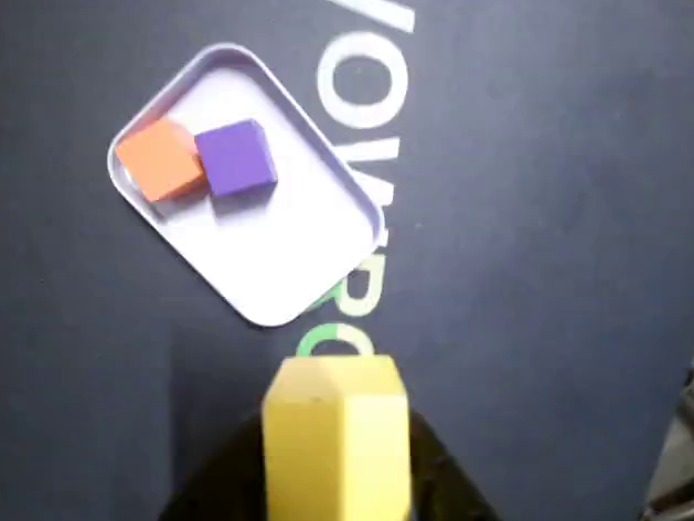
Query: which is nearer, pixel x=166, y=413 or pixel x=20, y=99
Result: Pixel x=20, y=99
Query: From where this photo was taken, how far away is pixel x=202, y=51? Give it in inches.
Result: 6.6 in
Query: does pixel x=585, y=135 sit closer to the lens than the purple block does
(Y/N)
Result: N
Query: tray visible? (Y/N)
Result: Y
